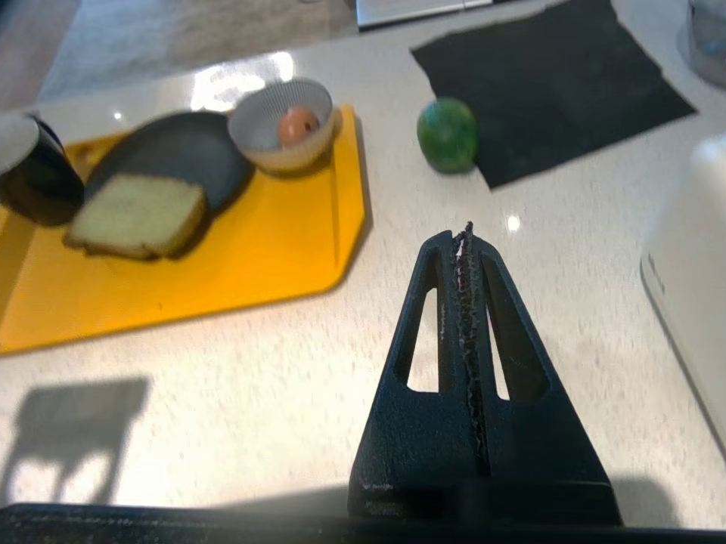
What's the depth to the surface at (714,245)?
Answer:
The depth is 27.6 centimeters.
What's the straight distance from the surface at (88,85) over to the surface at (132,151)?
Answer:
Just about 215.7 centimeters.
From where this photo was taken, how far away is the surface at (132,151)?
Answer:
62.7 centimeters.
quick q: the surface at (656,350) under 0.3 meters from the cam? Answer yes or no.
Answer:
No.
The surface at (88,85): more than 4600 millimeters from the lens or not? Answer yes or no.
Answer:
No.
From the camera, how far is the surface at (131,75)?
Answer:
I'd estimate 237.6 centimeters.
